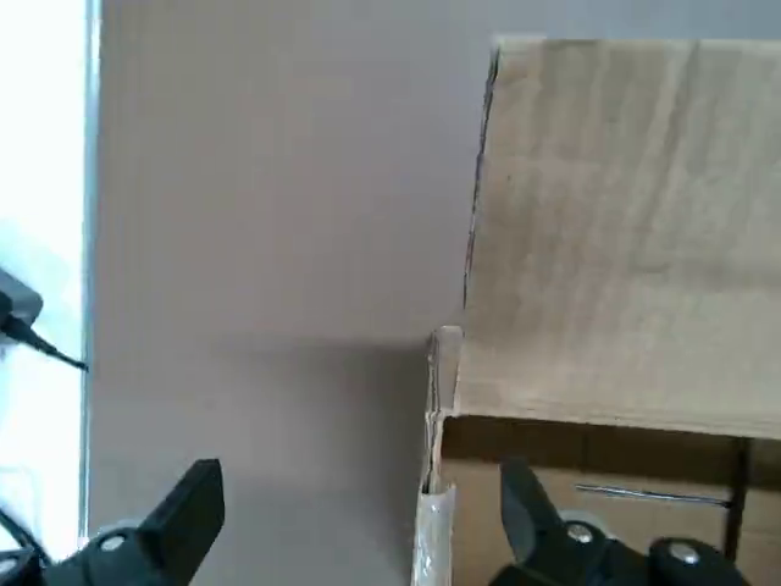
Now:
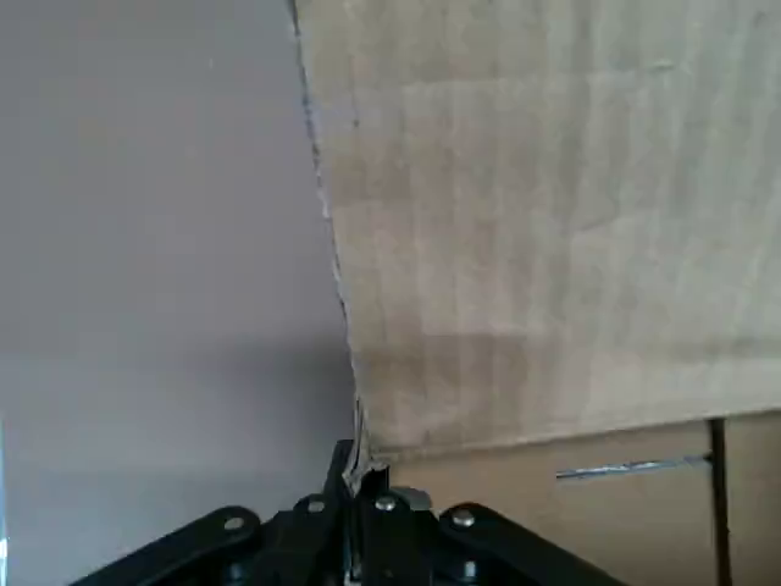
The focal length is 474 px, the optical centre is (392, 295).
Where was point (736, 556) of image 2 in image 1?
out of view
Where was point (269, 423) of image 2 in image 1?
[316, 474]
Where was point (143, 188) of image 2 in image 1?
[219, 261]
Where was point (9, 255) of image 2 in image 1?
[104, 313]
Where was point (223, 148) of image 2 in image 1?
[290, 229]
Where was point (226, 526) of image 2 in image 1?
on the gripper
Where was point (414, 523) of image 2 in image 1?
on the gripper
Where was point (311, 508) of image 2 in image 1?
on the gripper
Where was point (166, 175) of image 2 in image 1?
[239, 250]
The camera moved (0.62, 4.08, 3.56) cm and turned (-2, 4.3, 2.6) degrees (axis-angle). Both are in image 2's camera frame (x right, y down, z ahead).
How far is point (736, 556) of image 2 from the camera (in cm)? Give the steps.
Match in image 1: out of view, so can't triangulate
Estimated depth ≈ 25.8 cm
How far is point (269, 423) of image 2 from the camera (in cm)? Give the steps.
Match in image 1: (316, 474)
Lens distortion: small
Without the rotation = (316, 474) rotated by (2, -4.3, -2.6) degrees = (288, 462)
Shift in y = 462 - 423 = 39 px
Pixels from centre = 462 - 295 = 167 px
Depth = (focal length × move down - pixels from centre × move ahead) / shift = (474 × 4.08 - 167 × 3.56) / 39 = (1933.92 - 594.52) / 39 = 1339.4 / 39 = 34.3 cm
